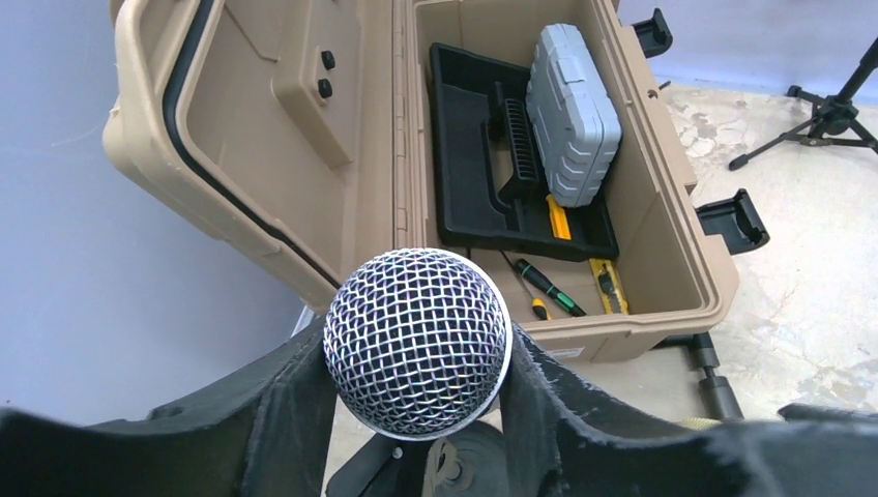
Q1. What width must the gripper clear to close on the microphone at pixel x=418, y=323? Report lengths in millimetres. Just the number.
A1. 48

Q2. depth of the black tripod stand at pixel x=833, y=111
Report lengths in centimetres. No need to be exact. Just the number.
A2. 52

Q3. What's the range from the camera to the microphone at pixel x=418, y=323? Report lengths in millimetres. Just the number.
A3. 111

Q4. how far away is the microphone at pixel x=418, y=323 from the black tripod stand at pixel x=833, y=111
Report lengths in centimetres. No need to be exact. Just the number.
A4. 64

